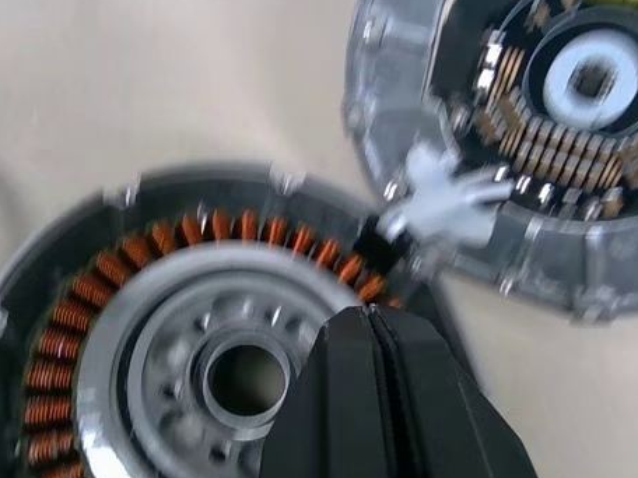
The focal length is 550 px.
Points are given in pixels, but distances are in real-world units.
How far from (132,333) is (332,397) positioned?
0.051 m

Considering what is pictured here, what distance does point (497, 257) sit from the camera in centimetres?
11.7

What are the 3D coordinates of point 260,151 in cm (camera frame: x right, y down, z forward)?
(-1.7, -2.5, 16.0)

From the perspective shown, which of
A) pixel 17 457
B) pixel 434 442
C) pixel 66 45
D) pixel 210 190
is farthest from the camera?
pixel 66 45

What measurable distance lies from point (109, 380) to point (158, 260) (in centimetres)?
2.6

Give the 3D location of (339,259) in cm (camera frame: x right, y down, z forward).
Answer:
(0.4, 0.5, 12.5)

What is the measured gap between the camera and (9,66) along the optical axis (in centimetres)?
15.3

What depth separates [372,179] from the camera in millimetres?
121

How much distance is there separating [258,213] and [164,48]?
77 millimetres

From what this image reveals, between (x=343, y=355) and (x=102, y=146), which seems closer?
(x=343, y=355)

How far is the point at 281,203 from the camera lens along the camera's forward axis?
4.94 inches

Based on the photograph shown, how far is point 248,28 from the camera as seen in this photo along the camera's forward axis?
184 millimetres

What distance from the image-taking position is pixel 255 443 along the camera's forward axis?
0.098 metres

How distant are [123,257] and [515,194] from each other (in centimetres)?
8.0

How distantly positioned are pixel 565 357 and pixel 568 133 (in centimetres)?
7.0

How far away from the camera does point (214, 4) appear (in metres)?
0.185

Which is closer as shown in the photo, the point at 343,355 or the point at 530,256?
the point at 343,355

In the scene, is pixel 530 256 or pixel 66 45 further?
pixel 66 45

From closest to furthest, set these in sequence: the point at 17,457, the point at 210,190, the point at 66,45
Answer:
the point at 17,457 → the point at 210,190 → the point at 66,45

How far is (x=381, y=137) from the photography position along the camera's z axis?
117 millimetres

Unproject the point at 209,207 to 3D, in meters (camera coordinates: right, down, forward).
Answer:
(-0.024, -0.007, 0.122)

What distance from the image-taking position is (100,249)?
0.110 m

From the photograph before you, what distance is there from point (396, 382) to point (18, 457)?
66 mm
